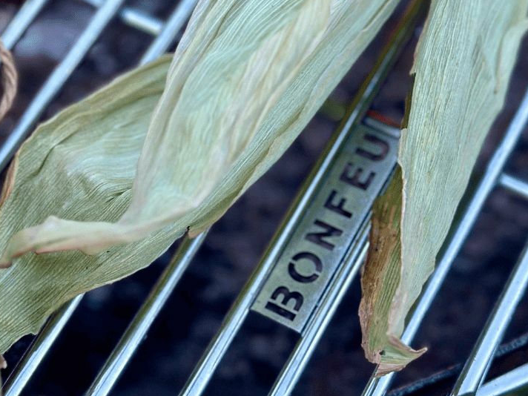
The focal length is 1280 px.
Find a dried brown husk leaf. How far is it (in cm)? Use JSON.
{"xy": [256, 75], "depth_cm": 34.8}
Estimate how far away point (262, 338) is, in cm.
45.6
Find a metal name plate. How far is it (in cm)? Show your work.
Location: (328, 225)
Edges: (274, 321), (385, 124)
Span in the image = √((385 - 274)² + (321 - 124)²) = 226 px
Actual span ≈ 7.2 cm
Depth = focal length × actual span / span in the image = 1280 × 7.2 / 226 = 40.8 cm
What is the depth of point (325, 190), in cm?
41.8
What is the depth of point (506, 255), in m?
0.470
